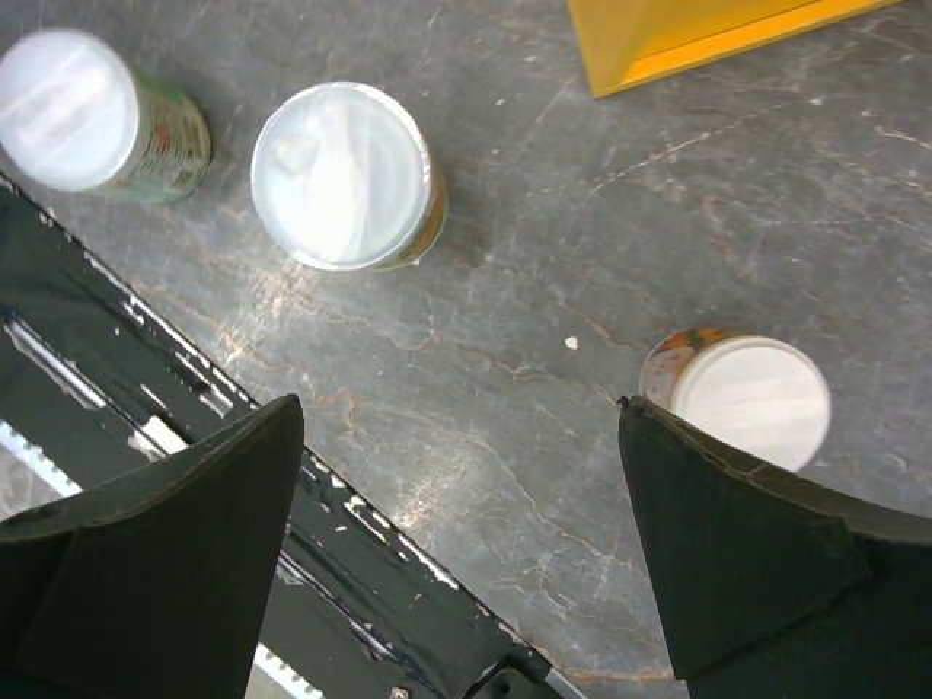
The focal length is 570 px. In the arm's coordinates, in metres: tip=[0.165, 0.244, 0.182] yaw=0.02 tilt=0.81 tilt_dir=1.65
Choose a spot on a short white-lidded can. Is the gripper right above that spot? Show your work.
Short white-lidded can: at (89, 124)
Going straight down, the gripper lands at: (480, 355)
Error right in the picture ≈ -0.171 m
Error up in the picture ≈ 0.108 m
Picture right, in the arm's axes = (cos(yaw), sin(yaw)) = (cos(0.02), sin(0.02)) = (1.000, 0.020)
Picture up, in the arm's axes = (-sin(yaw), cos(yaw)) = (-0.020, 1.000)
Move = error right × picture right + error up × picture up = -0.171 × (1.000, 0.020) + 0.108 × (-0.020, 1.000) = (-0.173, 0.105) m
Target = tip + move = (0.165, 0.244) + (-0.173, 0.105) = (-0.008, 0.349) m
Length of the move = √((-0.173)² + 0.105²) = 0.202 m
Lined up (within 0.02 m)? 0.202 ≥ 0.02, so no
